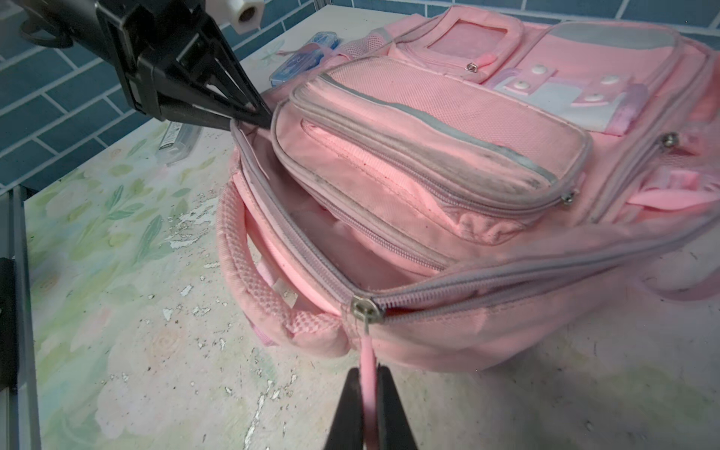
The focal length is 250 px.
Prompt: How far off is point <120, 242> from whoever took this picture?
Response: 32.0 centimetres.

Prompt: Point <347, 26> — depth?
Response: 53.1 centimetres.

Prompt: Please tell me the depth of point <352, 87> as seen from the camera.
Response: 23.3 centimetres.

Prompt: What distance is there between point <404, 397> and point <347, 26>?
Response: 62.8 centimetres.

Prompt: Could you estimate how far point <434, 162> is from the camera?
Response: 15.7 centimetres.

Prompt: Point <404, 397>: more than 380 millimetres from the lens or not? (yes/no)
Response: No.

